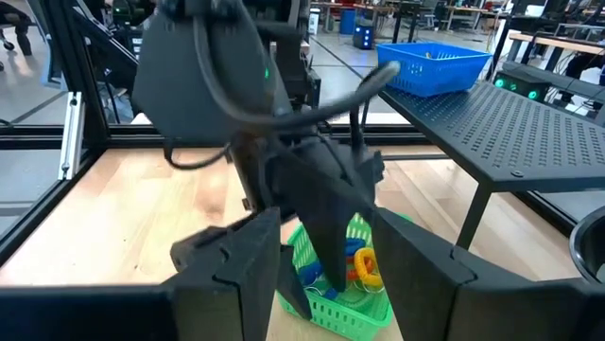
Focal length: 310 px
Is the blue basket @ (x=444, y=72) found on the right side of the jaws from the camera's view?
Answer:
Yep
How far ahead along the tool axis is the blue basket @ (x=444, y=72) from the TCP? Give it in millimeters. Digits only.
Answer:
359
